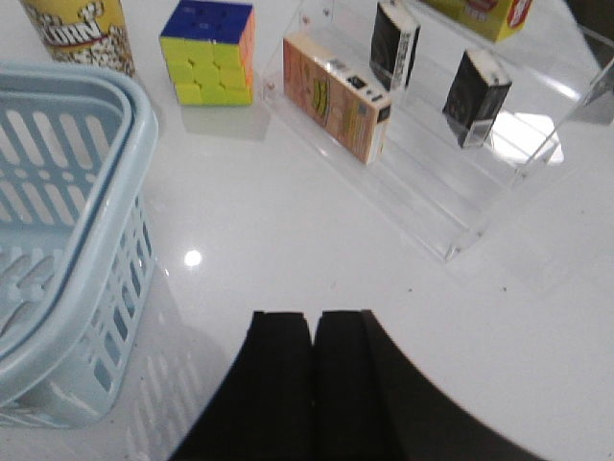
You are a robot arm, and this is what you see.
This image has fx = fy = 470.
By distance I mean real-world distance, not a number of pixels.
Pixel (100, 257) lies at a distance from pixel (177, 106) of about 0.380 m.
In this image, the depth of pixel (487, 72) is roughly 0.394 m.
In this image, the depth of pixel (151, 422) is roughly 0.361 m.
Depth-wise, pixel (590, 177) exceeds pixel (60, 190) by 0.133 m.
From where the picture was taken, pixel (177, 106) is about 0.580 m away.
